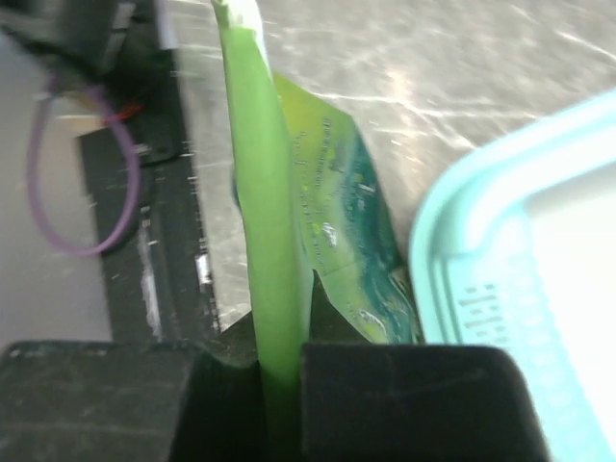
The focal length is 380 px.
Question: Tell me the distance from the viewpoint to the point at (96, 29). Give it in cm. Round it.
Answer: approx. 28 cm

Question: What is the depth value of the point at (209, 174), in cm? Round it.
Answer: approx. 39 cm

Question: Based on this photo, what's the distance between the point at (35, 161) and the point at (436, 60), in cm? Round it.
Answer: approx. 44 cm

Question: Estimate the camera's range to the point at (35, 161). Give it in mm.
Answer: approx. 413 mm

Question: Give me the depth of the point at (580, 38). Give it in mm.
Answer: approx. 338 mm

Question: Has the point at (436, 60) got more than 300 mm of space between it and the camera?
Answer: yes

